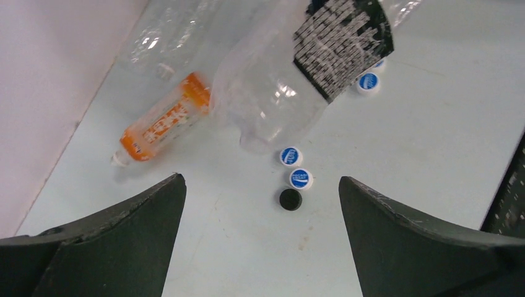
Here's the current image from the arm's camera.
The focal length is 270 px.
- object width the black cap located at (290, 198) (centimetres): 3.0
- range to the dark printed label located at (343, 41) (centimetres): 11.1
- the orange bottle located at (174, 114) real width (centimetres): 5.7
